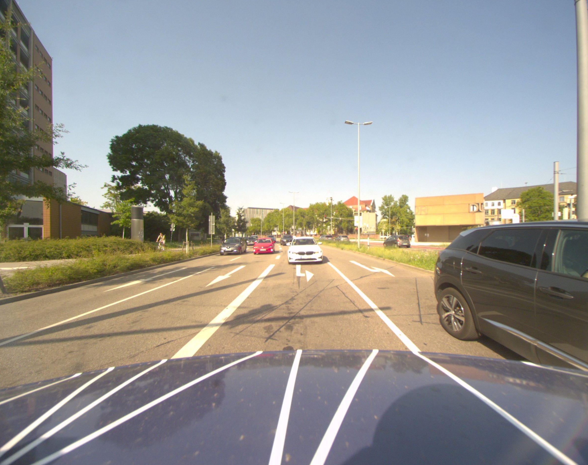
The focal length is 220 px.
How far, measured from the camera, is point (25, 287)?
6.71 metres

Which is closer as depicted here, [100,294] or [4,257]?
[100,294]

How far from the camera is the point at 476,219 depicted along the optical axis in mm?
33163

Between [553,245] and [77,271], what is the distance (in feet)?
40.4

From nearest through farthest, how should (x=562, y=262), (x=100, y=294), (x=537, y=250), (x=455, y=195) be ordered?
1. (x=562, y=262)
2. (x=537, y=250)
3. (x=100, y=294)
4. (x=455, y=195)

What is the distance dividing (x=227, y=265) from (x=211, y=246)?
10.2m

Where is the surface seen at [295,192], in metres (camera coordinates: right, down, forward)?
(0.51, -9.86, 56.00)

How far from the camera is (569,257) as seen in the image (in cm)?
190

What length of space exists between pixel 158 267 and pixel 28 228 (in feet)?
55.3

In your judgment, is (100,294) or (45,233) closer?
(100,294)

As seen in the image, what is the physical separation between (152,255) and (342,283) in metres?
11.3

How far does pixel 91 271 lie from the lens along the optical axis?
348 inches

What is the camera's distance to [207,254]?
19644mm

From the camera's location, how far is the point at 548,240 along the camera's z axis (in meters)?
2.32

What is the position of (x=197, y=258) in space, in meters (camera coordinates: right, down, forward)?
(-7.12, 1.96, 16.83)

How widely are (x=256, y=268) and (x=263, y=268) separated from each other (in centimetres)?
48

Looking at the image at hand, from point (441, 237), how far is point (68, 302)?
45246 millimetres

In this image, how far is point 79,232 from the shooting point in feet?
83.7

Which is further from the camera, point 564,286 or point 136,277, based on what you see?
point 136,277

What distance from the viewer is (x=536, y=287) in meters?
2.29

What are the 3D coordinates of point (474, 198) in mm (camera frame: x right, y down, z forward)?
(27425, -5144, 33375)

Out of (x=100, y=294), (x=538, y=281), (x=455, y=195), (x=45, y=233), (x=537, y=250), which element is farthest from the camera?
(x=455, y=195)

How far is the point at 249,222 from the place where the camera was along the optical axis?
41814 mm
